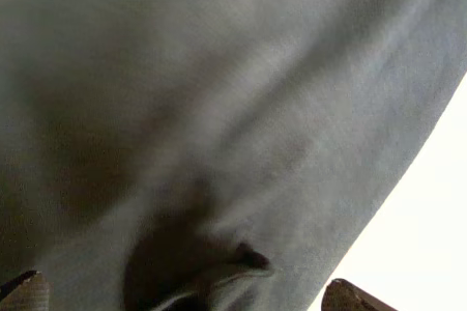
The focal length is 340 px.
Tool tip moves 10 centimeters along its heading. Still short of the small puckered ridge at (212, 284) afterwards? no
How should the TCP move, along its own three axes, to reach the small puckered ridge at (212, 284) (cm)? In the end effector's own frame, reaching the small puckered ridge at (212, 284) takes a move of 1.3 centimeters to the right, 4.5 centimeters down and 4.8 centimeters forward.
